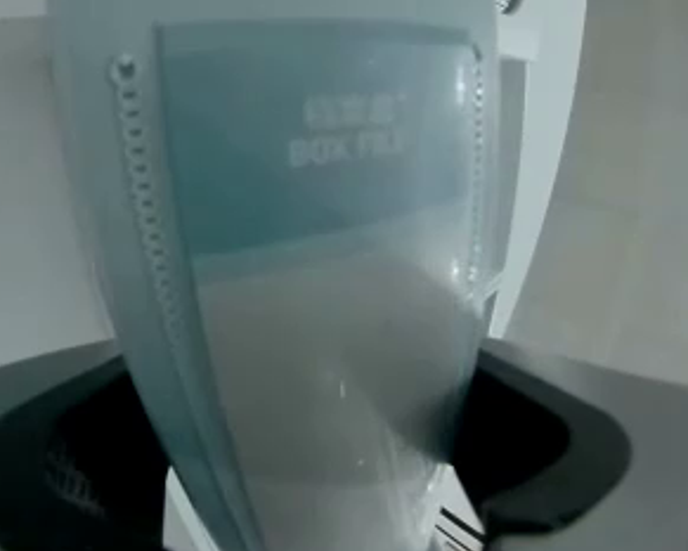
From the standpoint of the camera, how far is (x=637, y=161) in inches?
104.22

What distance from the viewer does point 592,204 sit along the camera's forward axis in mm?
3066

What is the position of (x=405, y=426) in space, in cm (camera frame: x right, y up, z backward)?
(1.6, -4.0, -9.6)

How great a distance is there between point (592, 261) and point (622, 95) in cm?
156.5

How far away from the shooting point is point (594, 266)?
322.1 cm

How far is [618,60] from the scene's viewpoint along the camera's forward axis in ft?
7.822

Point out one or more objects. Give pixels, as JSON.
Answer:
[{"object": "file", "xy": [306, 322]}]

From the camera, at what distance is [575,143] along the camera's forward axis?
2.960 metres

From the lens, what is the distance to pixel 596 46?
96.19 inches

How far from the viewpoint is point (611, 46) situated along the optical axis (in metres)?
2.361

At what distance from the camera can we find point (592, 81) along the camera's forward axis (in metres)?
2.624

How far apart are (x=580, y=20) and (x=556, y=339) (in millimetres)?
3140

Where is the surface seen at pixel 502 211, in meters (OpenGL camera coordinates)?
(0.289, 0.104, -0.624)

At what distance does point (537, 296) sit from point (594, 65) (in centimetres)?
237.6

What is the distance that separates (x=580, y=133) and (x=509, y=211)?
10.524ft
